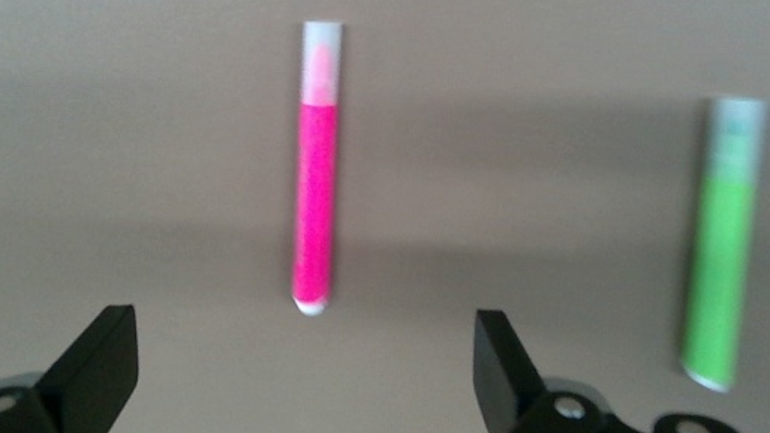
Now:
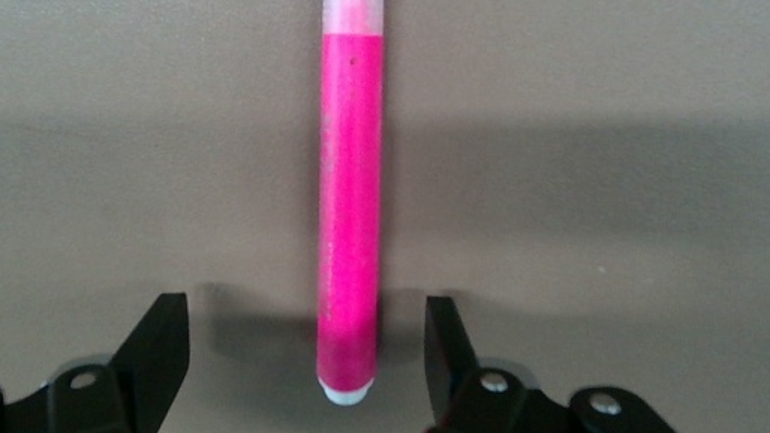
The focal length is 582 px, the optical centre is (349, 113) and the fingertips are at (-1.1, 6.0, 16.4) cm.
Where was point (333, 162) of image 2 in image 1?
[305, 177]
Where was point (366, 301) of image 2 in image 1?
[322, 253]
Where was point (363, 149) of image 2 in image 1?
[323, 170]
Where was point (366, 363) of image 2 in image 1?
[324, 288]
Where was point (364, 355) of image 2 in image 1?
[323, 284]
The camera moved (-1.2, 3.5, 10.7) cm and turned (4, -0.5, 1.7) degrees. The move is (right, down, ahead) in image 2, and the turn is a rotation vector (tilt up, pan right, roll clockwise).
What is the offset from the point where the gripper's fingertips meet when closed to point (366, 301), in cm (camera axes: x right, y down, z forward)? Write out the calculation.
Same point in image 1: (322, 253)
Lens distortion: small
Corrected for the turn = (322, 253) rotated by (-4, 0.5, -1.7) degrees = (331, 297)
Disparity in x = 331 − 366 = -35 px
Pixels from centre = 331 − 349 = -18 px
Depth = (focal length × move right − pixels from centre × move ahead) / disparity = (582 × (-1.2) − (-18) × 10.7) / (-35) = (-698.4 − (-192.6)) / (-35) = -505.8 / (-35) = 14.5 cm
Right of the camera = (x − centre x) × depth / focal length = (366 − 349) × 14.5 / 582 = 0.4 cm
Down from the camera = (y − centre y) × depth / focal length = (301 − 113) × 14.5 / 582 = 4.7 cm
Offset = (right, down, depth) − fingertips = (0.4, 4.7, 14.5) − (-1.1, 6.0, 16.4) = (1.5, -1.3, -1.9) cm
Would closing now pinch that exact spot? maybe
